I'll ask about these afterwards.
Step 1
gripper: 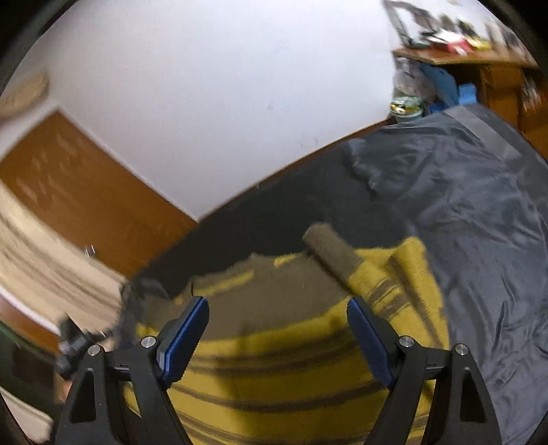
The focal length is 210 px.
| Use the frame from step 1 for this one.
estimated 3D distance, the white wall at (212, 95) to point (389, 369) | 60.5 inches. |
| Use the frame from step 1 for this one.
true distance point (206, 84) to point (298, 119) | 26.8 inches. |
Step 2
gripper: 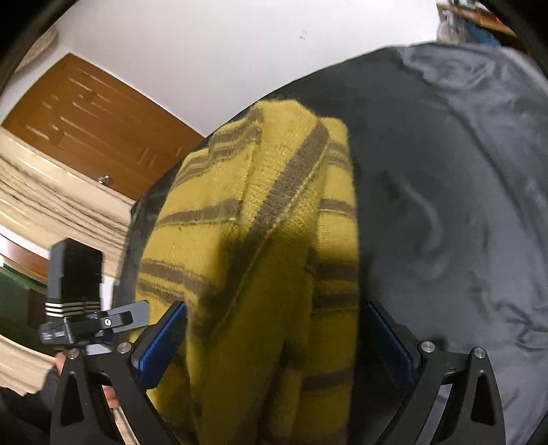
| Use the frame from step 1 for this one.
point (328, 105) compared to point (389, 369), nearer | Point (389, 369). |
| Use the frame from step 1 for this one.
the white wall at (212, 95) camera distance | 43.9 inches. |
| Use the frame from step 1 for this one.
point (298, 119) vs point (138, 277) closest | Point (138, 277). |
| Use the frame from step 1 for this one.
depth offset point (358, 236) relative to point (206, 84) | -32.0 inches. |
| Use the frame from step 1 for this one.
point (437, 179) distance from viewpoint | 8.2 inches. |
